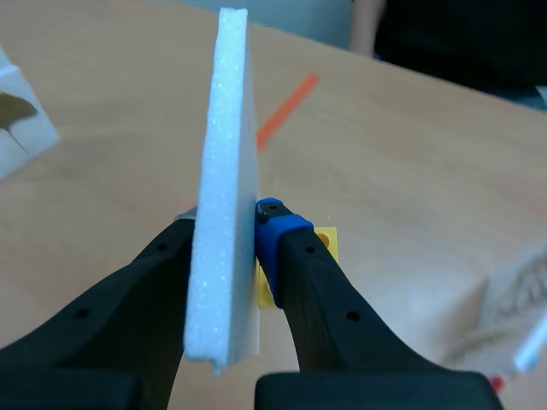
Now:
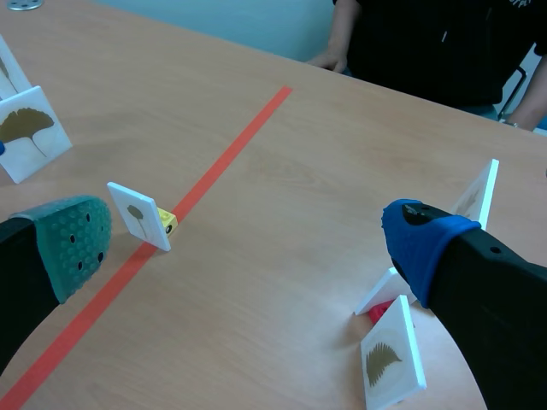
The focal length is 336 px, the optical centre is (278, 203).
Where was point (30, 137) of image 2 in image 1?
[7, 129]
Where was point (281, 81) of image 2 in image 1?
[308, 68]
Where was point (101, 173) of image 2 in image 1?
[90, 175]
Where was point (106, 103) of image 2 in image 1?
[104, 90]
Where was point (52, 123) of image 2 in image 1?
[35, 112]
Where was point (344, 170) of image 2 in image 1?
[387, 176]
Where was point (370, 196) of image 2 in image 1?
[420, 210]
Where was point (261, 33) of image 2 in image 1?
[279, 18]
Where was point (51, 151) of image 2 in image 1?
[34, 146]
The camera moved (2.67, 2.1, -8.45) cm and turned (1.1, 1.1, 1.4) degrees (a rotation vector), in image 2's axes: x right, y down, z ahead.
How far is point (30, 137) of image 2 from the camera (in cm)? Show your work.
Same point in image 1: (7, 129)
Lens distortion: too large to triangulate
Depth ~ 42.9 cm
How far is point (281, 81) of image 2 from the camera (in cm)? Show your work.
Same point in image 1: (308, 68)
Lens distortion: small
Corrected for the turn = (308, 68) rotated by (-1.1, -1.1, -1.4) degrees = (298, 75)
Disparity in x = 298 - 281 = 17 px
Pixels from centre = 298 - 278 = 20 px
Depth = (focal length * move right - pixels from centre * move ahead) / disparity = (336 * 2.67 - 20 * (-8.45)) / 17 = (897.12 - (-169)) / 17 = 1066.12 / 17 = 62.7 cm
